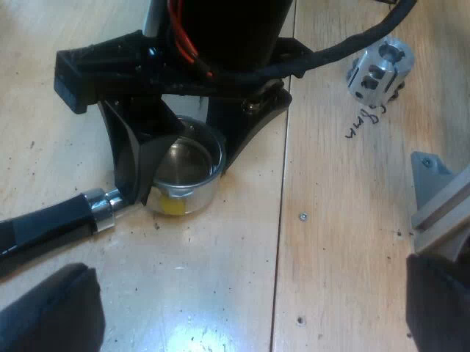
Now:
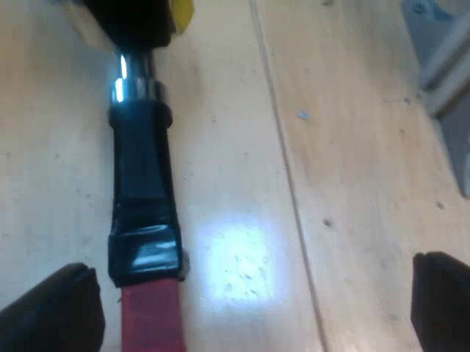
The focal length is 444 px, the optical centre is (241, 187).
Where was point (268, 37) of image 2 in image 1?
[291, 147]
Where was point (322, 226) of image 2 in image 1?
[294, 322]
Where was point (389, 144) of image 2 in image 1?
[375, 266]
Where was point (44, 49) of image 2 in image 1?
hidden
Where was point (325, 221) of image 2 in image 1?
[299, 317]
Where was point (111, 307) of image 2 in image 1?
hidden
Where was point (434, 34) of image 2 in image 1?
[434, 186]
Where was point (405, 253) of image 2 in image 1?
out of view
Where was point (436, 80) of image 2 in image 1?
[428, 222]
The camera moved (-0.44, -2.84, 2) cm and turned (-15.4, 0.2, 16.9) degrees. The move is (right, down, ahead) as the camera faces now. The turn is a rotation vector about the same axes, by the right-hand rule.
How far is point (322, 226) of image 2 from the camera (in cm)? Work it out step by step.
Same point in image 1: (294, 322)
Lens distortion: small
With the camera's turn undone = (294, 322) rotated by (15.4, -0.2, -16.9) degrees = (309, 180)
Shift in y = 180 - 226 = -46 px
Pixels from centre = 180 - 187 = -7 px
Depth = (focal length × move down - pixels from centre × move ahead) / shift = (444 × (-2.84) - (-7) × 2) / (-46) = (-1260.96 - (-14)) / (-46) = -1246.96 / (-46) = 27.1 cm
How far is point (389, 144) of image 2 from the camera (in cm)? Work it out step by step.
Same point in image 1: (375, 266)
Lens distortion: small
With the camera's turn undone = (375, 266) rotated by (15.4, -0.2, -16.9) degrees = (373, 105)
Shift in y = 105 - 144 = -39 px
Pixels from centre = 105 - 187 = -82 px
Depth = (focal length × move down - pixels from centre × move ahead) / shift = (444 × (-2.84) - (-82) × 2) / (-39) = (-1260.96 - (-164)) / (-39) = -1096.96 / (-39) = 28.1 cm
